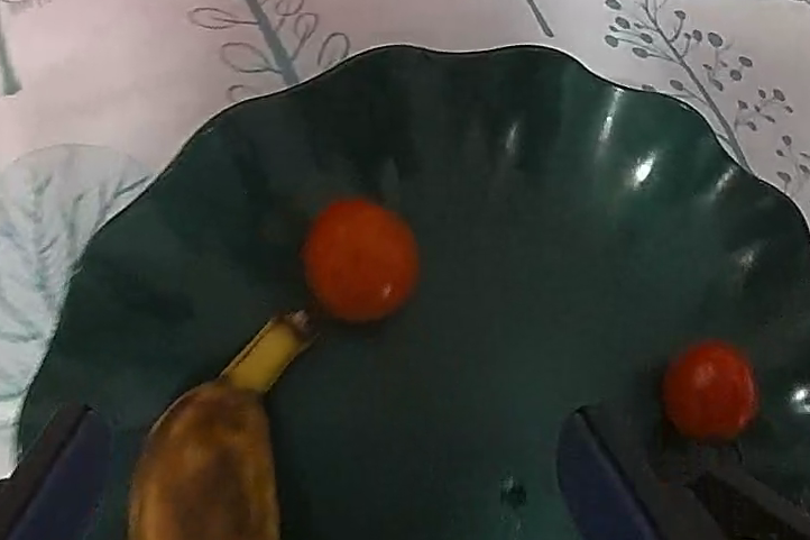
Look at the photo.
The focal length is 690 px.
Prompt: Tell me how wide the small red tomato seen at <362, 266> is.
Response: Approximately 0.028 m

